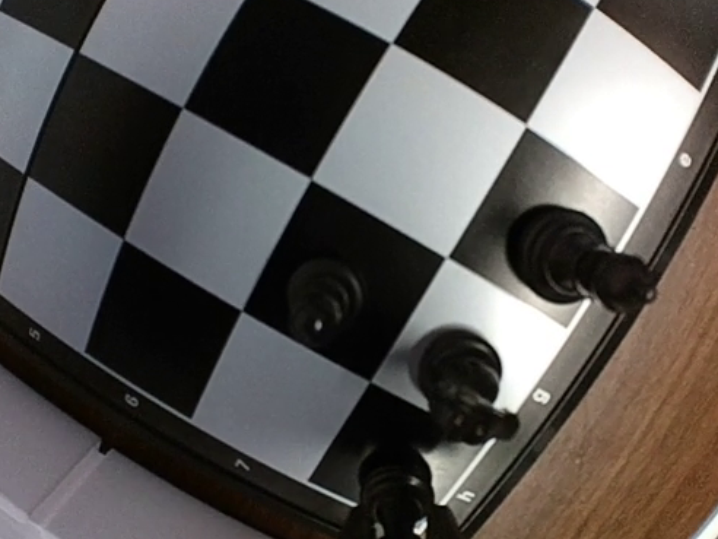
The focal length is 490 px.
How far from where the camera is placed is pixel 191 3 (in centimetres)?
9.0

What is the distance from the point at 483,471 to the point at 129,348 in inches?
3.50

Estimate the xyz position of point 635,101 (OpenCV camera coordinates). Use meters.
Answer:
(0.058, -0.036, 0.089)

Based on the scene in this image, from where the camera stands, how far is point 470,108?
0.092 metres

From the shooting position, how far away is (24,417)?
11.6 centimetres

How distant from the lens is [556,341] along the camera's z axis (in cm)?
10.1

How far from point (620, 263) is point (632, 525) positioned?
0.385ft

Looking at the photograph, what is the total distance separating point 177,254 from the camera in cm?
10.1

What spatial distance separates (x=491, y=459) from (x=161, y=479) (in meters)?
0.096

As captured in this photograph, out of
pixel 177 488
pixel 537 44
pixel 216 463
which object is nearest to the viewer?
pixel 537 44

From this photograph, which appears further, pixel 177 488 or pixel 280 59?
pixel 177 488

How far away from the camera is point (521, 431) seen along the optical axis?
0.106m

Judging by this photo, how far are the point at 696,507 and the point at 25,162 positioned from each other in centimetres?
22.6

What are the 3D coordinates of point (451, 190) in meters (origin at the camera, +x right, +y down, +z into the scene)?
(0.018, -0.016, 0.095)

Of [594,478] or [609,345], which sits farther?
[594,478]

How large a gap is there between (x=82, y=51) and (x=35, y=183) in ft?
0.107

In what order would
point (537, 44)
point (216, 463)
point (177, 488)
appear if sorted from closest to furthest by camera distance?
1. point (537, 44)
2. point (216, 463)
3. point (177, 488)

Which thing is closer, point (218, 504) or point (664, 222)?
point (664, 222)

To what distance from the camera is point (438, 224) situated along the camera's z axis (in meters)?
0.097

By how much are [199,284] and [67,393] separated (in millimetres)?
68

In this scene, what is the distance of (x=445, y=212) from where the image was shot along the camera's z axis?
0.096m

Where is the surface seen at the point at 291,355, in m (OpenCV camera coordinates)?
(-0.015, 0.018, 0.104)

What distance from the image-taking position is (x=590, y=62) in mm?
88
